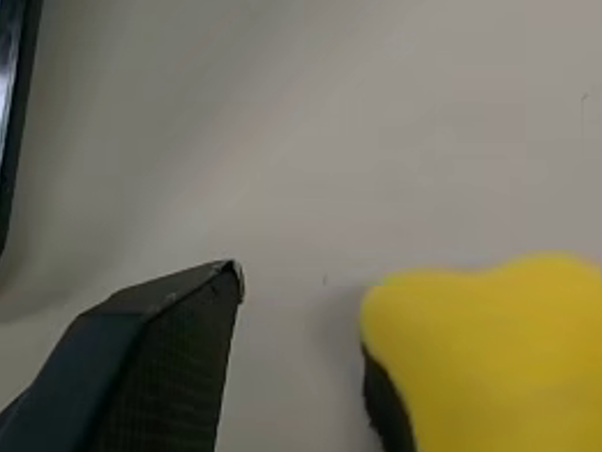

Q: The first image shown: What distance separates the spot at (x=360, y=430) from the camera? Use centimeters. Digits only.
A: 14.2
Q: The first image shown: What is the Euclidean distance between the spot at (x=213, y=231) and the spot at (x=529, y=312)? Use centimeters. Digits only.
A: 5.9
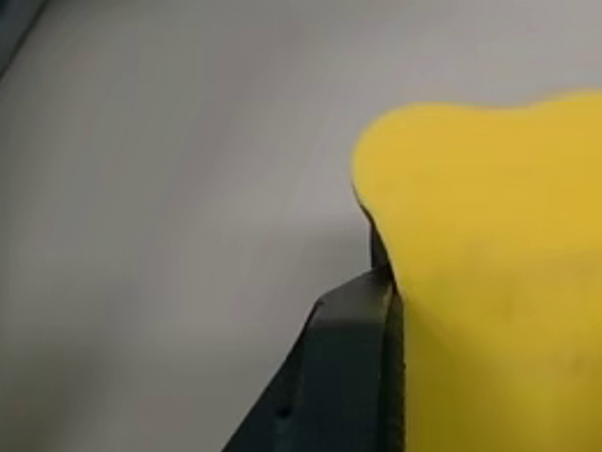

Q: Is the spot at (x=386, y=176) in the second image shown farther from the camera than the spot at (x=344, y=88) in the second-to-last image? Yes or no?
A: no
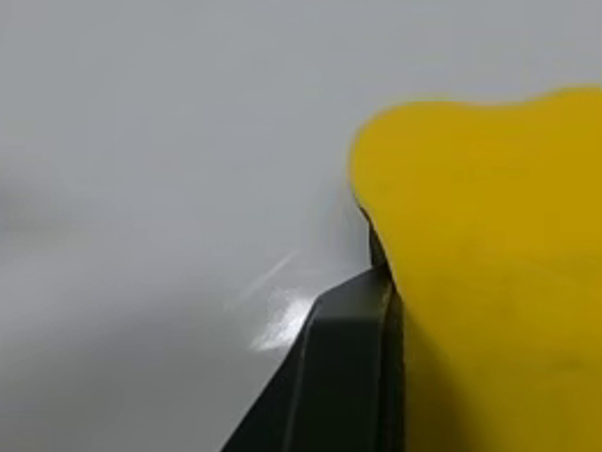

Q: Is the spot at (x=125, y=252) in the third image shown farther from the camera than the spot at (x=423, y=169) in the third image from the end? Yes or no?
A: no
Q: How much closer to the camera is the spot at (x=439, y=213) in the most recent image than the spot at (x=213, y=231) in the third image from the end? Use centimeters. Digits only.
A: 6.7
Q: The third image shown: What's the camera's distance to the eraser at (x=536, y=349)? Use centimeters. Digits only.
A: 8.9
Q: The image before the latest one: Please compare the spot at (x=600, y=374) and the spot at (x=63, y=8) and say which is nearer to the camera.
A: spot at (x=600, y=374)
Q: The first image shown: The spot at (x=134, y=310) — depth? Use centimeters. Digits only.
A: 8.2
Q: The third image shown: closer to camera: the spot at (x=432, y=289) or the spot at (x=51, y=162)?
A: spot at (x=432, y=289)
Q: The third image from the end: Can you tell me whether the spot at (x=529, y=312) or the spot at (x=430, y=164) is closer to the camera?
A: spot at (x=529, y=312)
